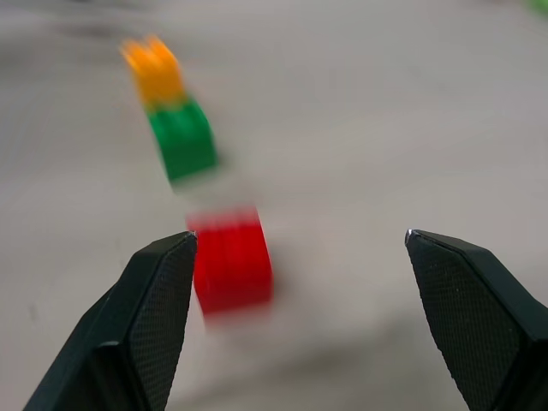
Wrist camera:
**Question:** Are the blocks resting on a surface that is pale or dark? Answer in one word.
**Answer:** Pale

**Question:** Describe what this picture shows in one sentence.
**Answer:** A blurry view between two black gripper fingers shows a red block, a green block and an orange block on a pale surface.

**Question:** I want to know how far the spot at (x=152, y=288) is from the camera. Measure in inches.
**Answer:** about 2.6 inches

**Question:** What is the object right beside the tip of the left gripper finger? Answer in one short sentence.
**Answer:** It is a red block.

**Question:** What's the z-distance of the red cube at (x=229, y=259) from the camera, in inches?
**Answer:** about 4.8 inches

